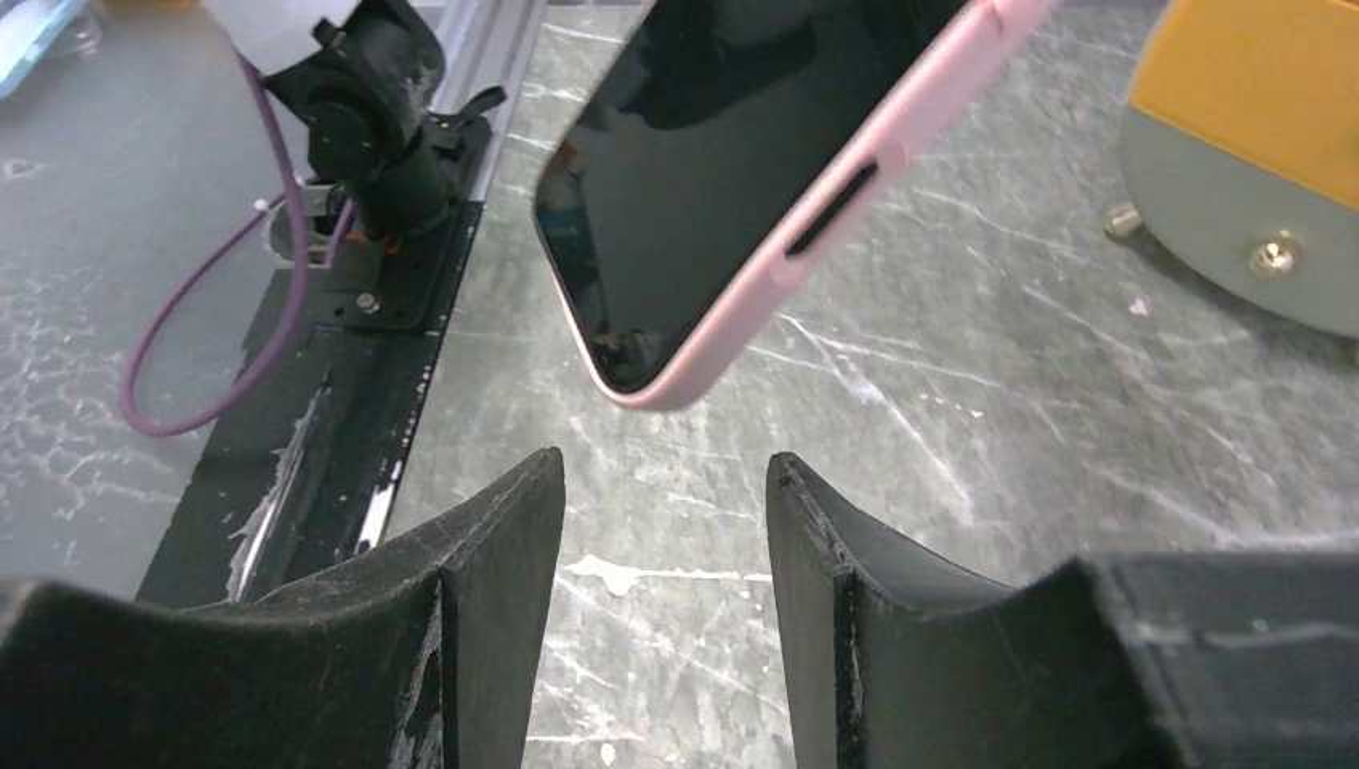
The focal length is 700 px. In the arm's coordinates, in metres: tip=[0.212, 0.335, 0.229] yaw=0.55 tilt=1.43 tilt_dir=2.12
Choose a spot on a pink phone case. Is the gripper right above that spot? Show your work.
Pink phone case: at (955, 68)
Going straight down, the gripper lands at: (665, 468)
Error right in the picture ≈ 0.045 m
Error up in the picture ≈ 0.023 m
Picture right, in the arm's axes = (cos(yaw), sin(yaw)) = (cos(0.55), sin(0.55)) = (0.853, 0.523)
Picture up, in the arm's axes = (-sin(yaw), cos(yaw)) = (-0.523, 0.853)
Move = error right × picture right + error up × picture up = 0.045 × (0.853, 0.523) + 0.023 × (-0.523, 0.853) = (0.026, 0.043) m
New position = tip + move = (0.212, 0.335) + (0.026, 0.043) = (0.238, 0.378) m
Length of the move = √(0.026² + 0.043²) = 0.050 m
Lined up (within 0.02 m)? 0.050 ≥ 0.02, so no
